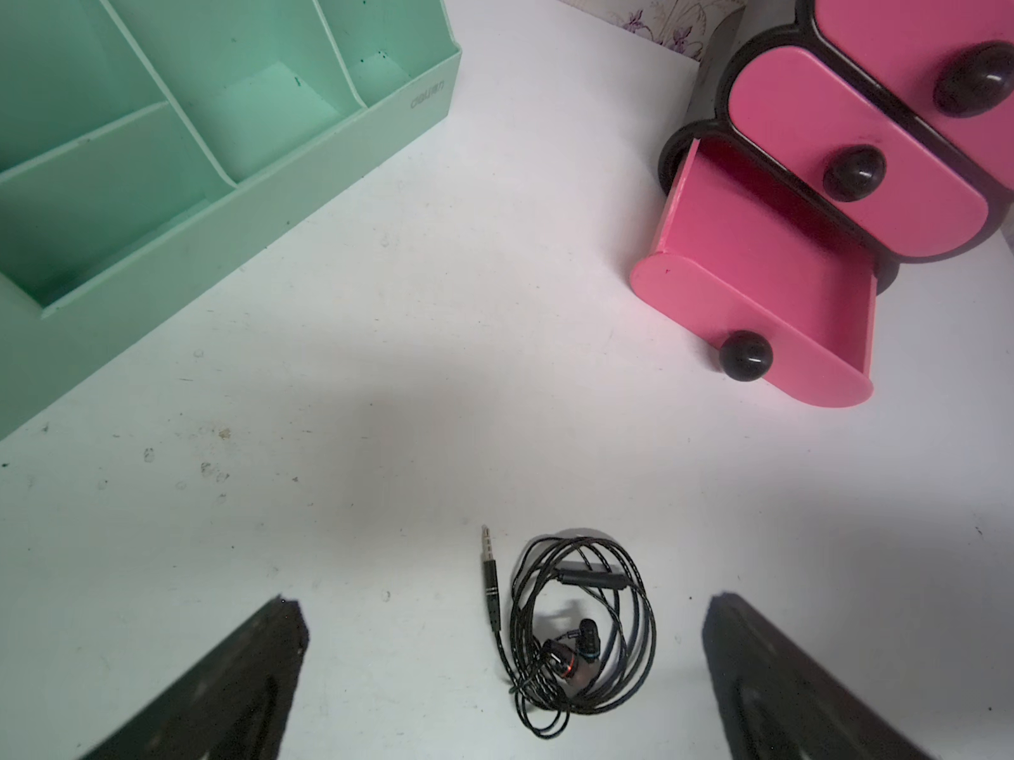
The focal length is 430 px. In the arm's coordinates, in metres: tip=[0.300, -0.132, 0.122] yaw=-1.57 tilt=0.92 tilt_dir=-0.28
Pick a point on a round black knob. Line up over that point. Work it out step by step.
Round black knob: pixel (977, 80)
Spot straight below the gripper: (423, 593)
Error right in the picture ~ 0.221 m
Error up in the picture ~ 0.210 m
Picture right, in the arm's axes = (cos(yaw), sin(yaw)) = (cos(-1.57), sin(-1.57)) = (0.001, -1.000)
Picture up, in the arm's axes = (-sin(yaw), cos(yaw)) = (1.000, 0.001)
Move = error right * picture right + error up * picture up = 0.221 * (0.001, -1.000) + 0.210 * (1.000, 0.001) = (0.210, -0.221) m
Goal = tip + move = (0.300, -0.132) + (0.210, -0.221) = (0.510, -0.353) m
Length of the move = sqrt(0.210**2 + (-0.221)**2) = 0.305 m
Lined up before the move (within 0.02 m)? 0.305 >= 0.02, so no
